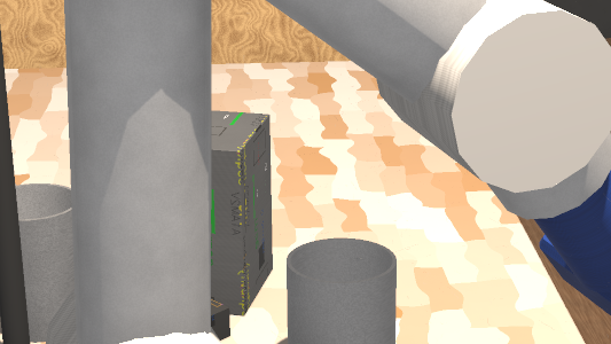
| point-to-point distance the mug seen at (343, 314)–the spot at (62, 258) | 0.241 meters |
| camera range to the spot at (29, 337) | 1.079 meters |
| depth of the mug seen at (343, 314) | 1.012 meters |
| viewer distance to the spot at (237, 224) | 1.138 meters |
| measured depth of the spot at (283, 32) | 1.862 meters |
